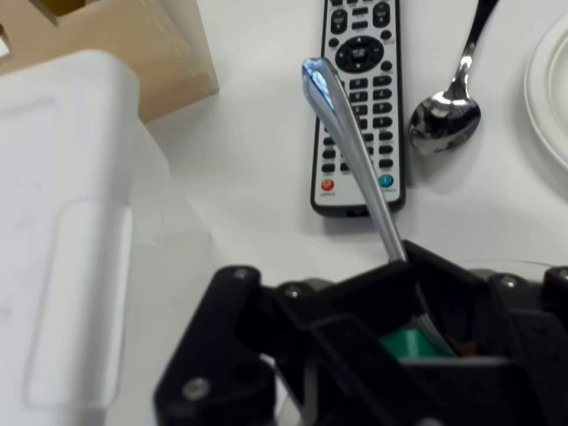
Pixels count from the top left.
(1) Distance from camera to the silver spoon located at (352,142): does it exceed 40 centimeters? Write 1 for yes and 0 for no.
Solution: 0
(2) Can you tell how far the loose spoon located at (445,120) is from the camera, in cm? Round it.
Solution: 23
(3) Which is at less depth: point (408,117) or point (198,407)?
Solution: point (198,407)
(4) Is it point (328,352) or point (105,154) that's closer to the camera?
Solution: point (328,352)
(5) hey which is further back, point (311,118) or point (61,320)
Solution: point (311,118)
(6) How far does point (512,225) lie from the point of view of this shot, in cm? Round it.
Solution: 21
